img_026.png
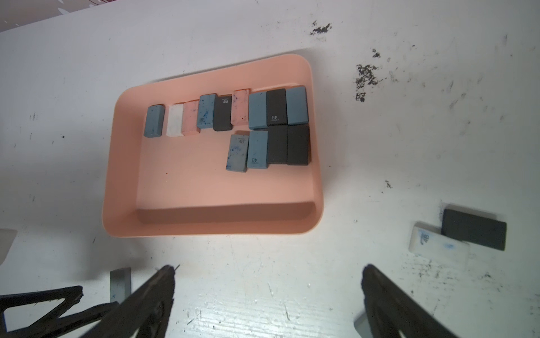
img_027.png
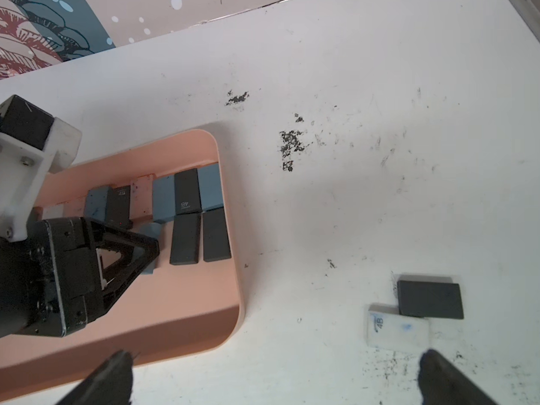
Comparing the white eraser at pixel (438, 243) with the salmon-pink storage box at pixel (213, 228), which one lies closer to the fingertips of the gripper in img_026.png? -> the salmon-pink storage box
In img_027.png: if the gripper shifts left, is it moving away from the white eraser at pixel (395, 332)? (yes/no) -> yes
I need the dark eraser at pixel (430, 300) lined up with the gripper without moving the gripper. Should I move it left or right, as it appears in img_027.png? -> left
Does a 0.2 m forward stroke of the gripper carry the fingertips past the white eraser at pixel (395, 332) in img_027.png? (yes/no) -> yes
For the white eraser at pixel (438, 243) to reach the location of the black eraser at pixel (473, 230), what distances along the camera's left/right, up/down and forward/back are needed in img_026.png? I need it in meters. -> 0.029 m to the right, 0.013 m up, 0.004 m back
